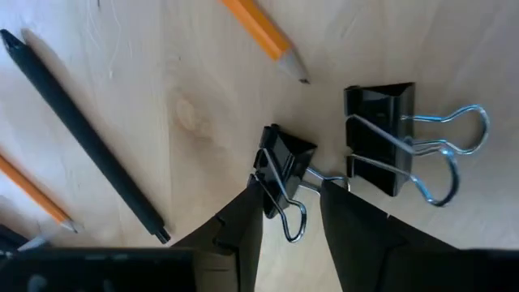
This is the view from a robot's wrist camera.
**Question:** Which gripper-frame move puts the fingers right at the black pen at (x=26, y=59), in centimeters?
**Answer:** Along the gripper's own axes, the black pen at (x=26, y=59) is offset from the fingertips by 13.5 cm to the left, 5.3 cm up and 4.8 cm forward.

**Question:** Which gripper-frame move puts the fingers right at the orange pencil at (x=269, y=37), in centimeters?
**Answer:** Along the gripper's own axes, the orange pencil at (x=269, y=37) is offset from the fingertips by 0.8 cm to the left, 6.0 cm up and 0.4 cm back.

